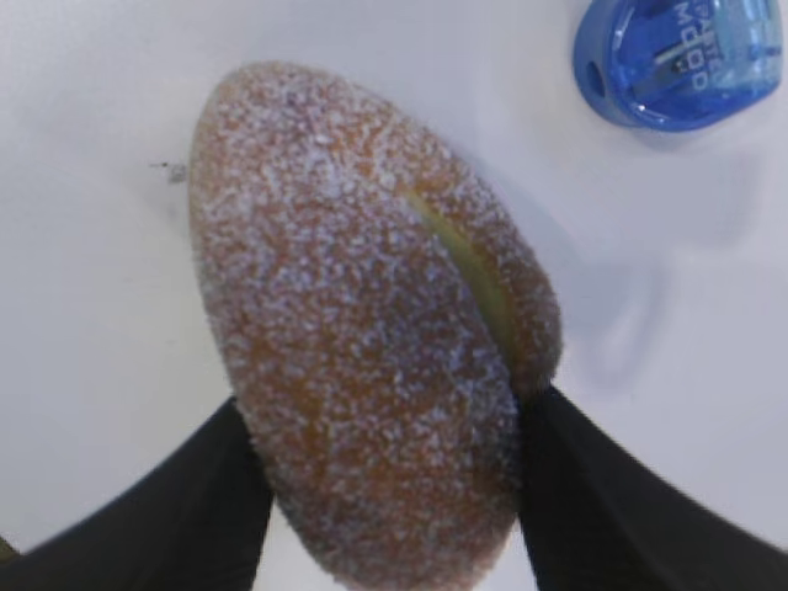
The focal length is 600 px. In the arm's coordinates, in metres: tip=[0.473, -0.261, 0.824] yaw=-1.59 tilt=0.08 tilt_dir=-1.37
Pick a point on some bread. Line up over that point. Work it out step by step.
Bread: at (369, 333)
Going straight down, the gripper lands at: (390, 398)
Offset right in the image ≈ -0.006 m
Offset up in the image ≈ 0.029 m
Image right, in the arm's axes = (cos(yaw), sin(yaw)) = (cos(-1.59), sin(-1.59)) = (-0.019, -1.000)
Image up, in the arm's axes = (-sin(yaw), cos(yaw)) = (1.000, -0.019)
Move = offset right * image right + offset up * image up = -0.006 * (-0.019, -1.000) + 0.029 * (1.000, -0.019) = (0.029, 0.005) m
New position = tip + move = (0.473, -0.261) + (0.029, 0.005) = (0.502, -0.256) m
Distance to move = sqrt(0.029^2 + 0.005^2) = 0.029 m
Lined up before moving (within 0.02 m)? 0.029 >= 0.02, so no
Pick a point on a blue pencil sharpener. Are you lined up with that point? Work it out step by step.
Blue pencil sharpener: at (677, 60)
Going straight down, the gripper lands at: (390, 398)
Offset right in the image ≈ 0.063 m
Offset up in the image ≈ 0.061 m
Image right, in the arm's axes = (cos(yaw), sin(yaw)) = (cos(-1.59), sin(-1.59)) = (-0.019, -1.000)
Image up, in the arm's axes = (-sin(yaw), cos(yaw)) = (1.000, -0.019)
Move = offset right * image right + offset up * image up = 0.063 * (-0.019, -1.000) + 0.061 * (1.000, -0.019) = (0.060, -0.064) m
New position = tip + move = (0.473, -0.261) + (0.060, -0.064) = (0.533, -0.325) m
Distance to move = sqrt(0.060^2 + (-0.064)^2) = 0.088 m
Lined up (within 0.02 m)? 0.088 >= 0.02, so no
